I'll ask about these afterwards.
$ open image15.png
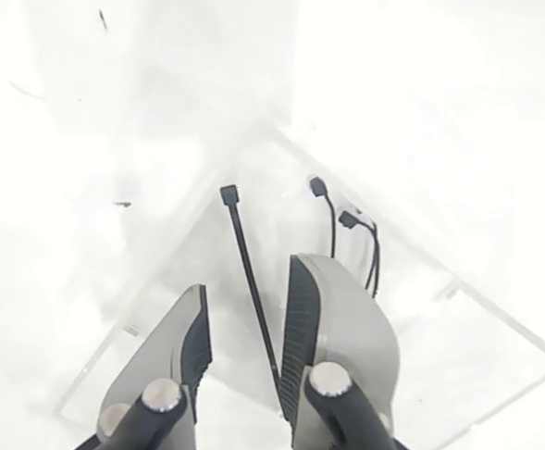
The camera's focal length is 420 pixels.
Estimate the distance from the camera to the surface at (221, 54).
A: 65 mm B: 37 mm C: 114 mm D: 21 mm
C
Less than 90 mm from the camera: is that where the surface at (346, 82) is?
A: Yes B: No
B
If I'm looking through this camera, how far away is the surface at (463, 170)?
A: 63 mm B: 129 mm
B
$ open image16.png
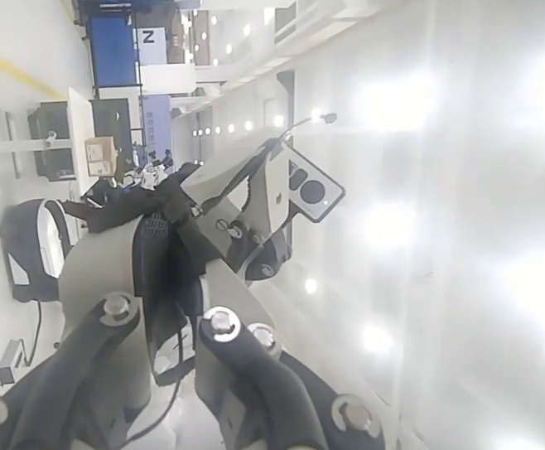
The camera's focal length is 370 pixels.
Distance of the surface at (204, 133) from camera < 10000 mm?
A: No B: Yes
B
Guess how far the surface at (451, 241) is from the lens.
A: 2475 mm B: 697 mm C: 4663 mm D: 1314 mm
C
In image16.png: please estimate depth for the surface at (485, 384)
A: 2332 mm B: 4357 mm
B
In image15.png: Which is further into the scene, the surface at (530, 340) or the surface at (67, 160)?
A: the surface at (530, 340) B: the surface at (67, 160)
A
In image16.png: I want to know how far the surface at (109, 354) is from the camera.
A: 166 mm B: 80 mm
B
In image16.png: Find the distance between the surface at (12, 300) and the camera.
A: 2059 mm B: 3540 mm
A
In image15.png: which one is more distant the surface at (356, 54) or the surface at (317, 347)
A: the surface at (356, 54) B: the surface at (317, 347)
A
